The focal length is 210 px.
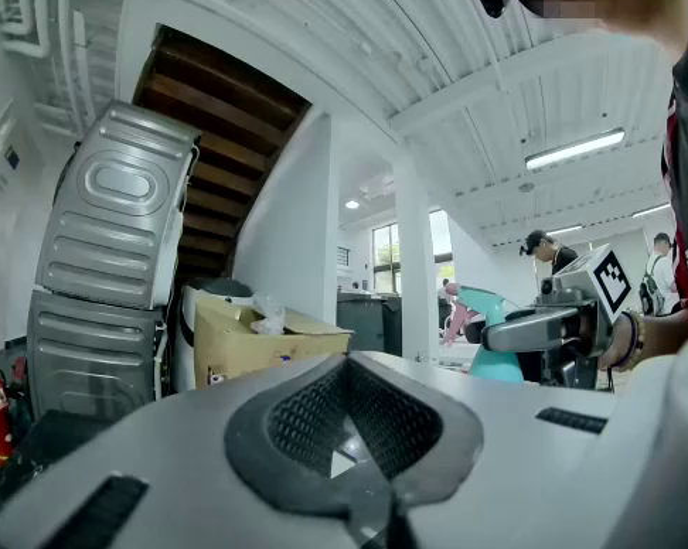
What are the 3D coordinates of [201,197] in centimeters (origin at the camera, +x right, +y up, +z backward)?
(-134.0, 69.9, -169.2)

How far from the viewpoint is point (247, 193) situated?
1.817 metres

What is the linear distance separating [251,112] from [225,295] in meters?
1.460

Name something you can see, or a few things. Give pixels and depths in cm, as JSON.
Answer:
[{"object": "spray bottle", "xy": [496, 367], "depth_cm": 16.7}]

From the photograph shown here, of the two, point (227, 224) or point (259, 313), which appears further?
point (227, 224)

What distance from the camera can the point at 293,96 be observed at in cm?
137.4

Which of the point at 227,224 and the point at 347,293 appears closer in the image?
the point at 347,293

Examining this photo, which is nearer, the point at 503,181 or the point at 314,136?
the point at 314,136

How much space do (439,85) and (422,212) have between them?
1122 millimetres

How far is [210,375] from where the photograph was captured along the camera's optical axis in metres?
0.539

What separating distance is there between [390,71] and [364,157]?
3.698 feet

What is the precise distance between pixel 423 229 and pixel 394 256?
3.068m

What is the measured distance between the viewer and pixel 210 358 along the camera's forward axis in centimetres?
66.7

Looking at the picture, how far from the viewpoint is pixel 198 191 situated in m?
1.666

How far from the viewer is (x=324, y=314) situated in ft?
3.902

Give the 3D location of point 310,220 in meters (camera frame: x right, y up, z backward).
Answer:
(-0.225, 0.367, -1.395)

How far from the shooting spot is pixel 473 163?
2249 millimetres

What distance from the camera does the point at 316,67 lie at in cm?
100.2
